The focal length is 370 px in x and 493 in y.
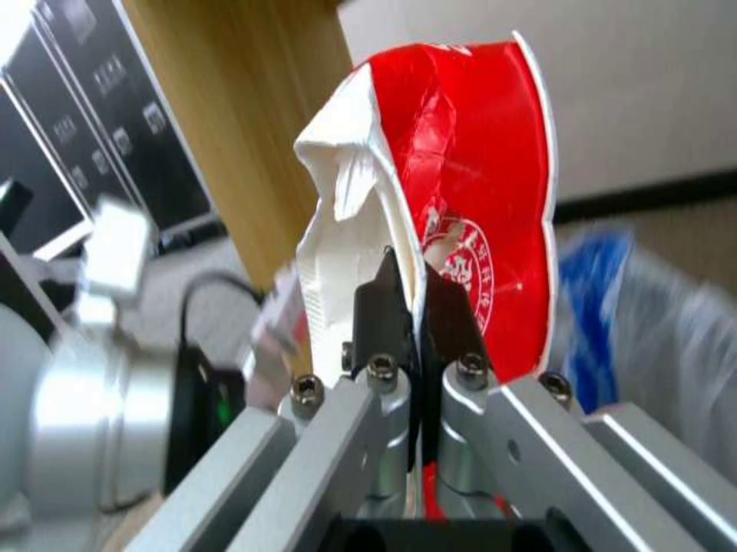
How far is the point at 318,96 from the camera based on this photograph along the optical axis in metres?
0.622

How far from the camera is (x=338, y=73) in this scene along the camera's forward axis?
663 millimetres

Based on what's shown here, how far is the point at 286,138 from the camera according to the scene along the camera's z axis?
565mm
